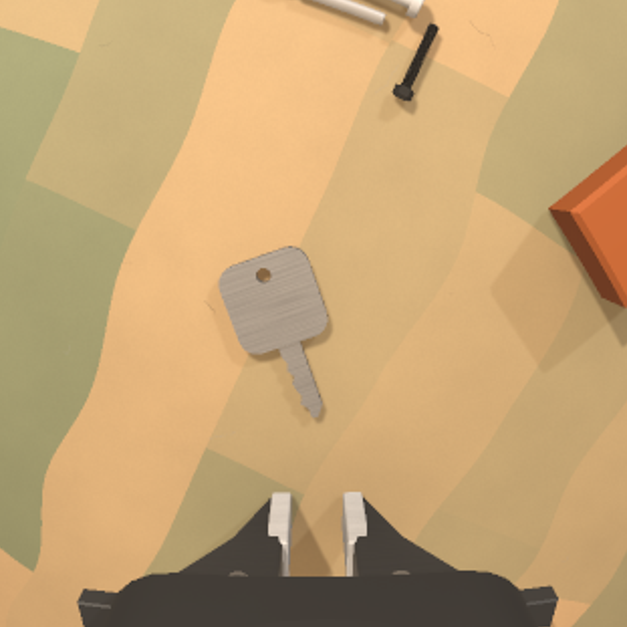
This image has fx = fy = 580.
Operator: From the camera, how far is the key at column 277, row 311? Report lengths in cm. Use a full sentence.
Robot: Seen from the camera, the key at column 277, row 311 lies at a depth of 15.1 cm.
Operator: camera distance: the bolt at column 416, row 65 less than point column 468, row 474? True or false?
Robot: True
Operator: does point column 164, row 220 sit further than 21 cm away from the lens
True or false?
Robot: False
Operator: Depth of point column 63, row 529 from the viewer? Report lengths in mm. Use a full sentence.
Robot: In camera coordinates, point column 63, row 529 has a depth of 172 mm.
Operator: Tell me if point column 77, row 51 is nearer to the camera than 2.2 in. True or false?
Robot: False
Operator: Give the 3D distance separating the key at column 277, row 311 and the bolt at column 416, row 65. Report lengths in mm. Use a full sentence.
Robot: Measured point to point, the key at column 277, row 311 and the bolt at column 416, row 65 are 74 mm apart.
